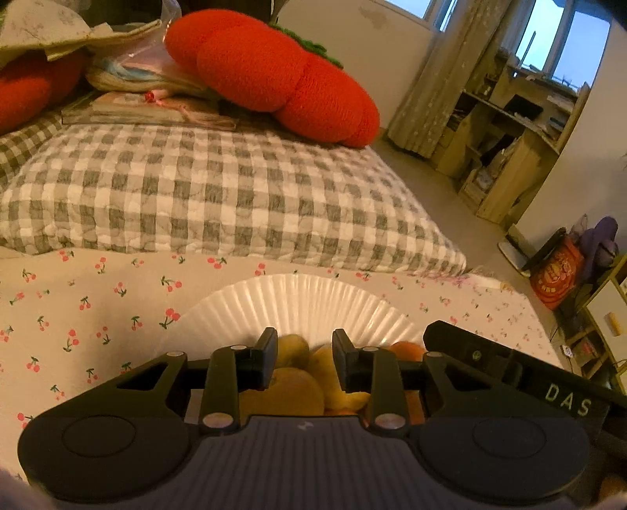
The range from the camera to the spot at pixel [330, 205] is 293 mm.
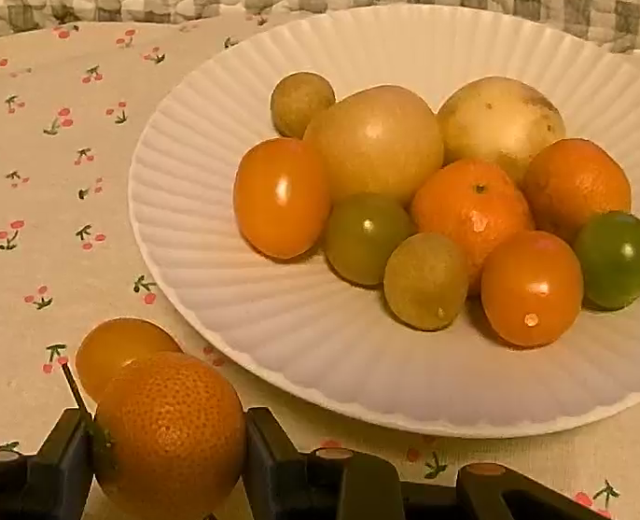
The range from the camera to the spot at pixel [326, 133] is 227 mm.
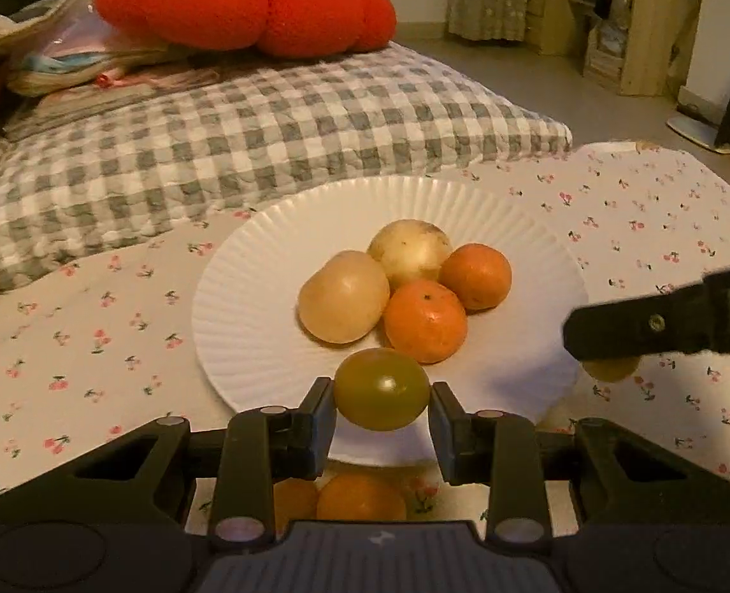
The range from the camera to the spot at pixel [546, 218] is 361 mm.
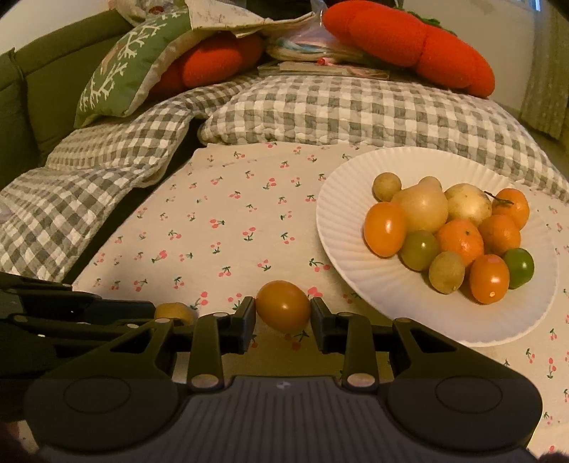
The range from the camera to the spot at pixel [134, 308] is 152 mm.
